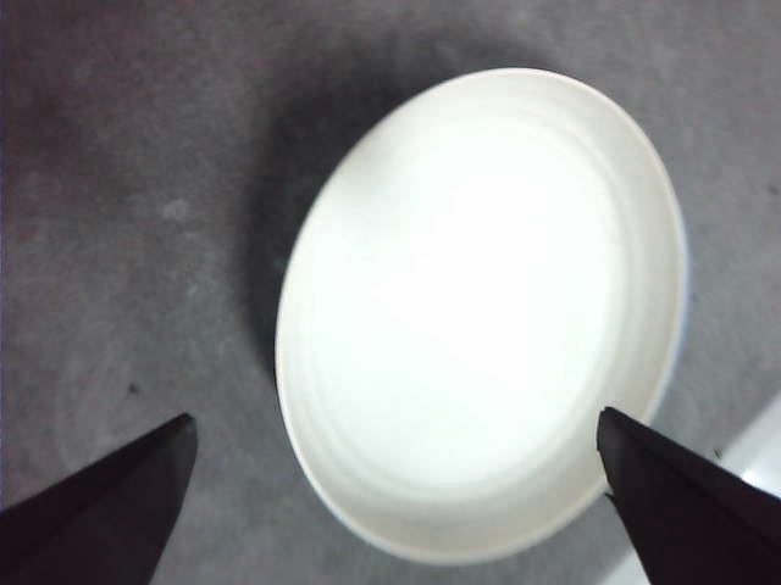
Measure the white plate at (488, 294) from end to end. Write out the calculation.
Actual size ≈ 20.8 cm
Edges: (342, 523), (617, 105)
Size in the image = sqrt((617 - 342)^2 + (523 - 105)^2) = 500 px
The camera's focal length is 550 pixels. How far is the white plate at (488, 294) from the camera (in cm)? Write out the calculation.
Depth = focal length * actual size / size in the image = 550 * 20.8 / 500 = 22.9 cm
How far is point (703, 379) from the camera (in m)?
0.328
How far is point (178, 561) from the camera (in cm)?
22.7
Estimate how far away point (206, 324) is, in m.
0.216
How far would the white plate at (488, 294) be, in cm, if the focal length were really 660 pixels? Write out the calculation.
Depth = focal length * actual size / size in the image = 660 * 20.8 / 500 = 27.5 cm
